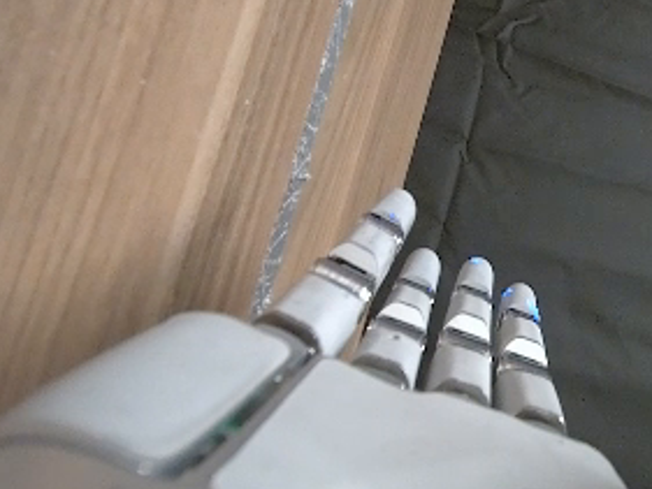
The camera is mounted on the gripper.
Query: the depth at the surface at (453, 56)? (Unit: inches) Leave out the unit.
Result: 22
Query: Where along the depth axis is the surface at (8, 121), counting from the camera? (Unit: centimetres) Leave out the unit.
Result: 14
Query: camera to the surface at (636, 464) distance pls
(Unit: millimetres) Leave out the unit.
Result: 447
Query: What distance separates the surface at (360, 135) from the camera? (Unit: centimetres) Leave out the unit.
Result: 37
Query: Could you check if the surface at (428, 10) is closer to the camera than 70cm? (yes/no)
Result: yes
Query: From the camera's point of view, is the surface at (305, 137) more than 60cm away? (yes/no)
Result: no
